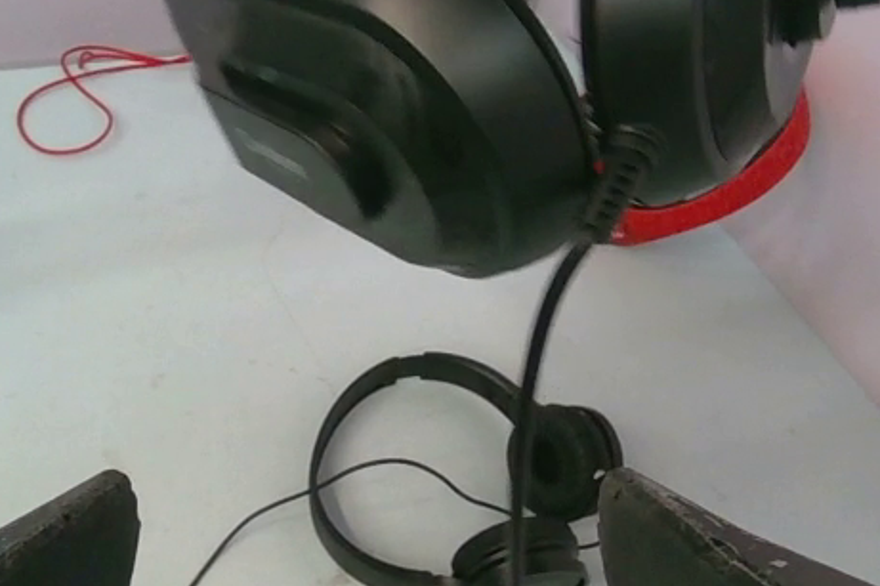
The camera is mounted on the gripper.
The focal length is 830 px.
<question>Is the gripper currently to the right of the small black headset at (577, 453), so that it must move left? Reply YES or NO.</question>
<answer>NO.</answer>
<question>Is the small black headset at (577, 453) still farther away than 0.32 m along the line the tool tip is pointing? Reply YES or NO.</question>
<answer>NO.</answer>
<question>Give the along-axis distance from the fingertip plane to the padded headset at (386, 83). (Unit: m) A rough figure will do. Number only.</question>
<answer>0.05</answer>
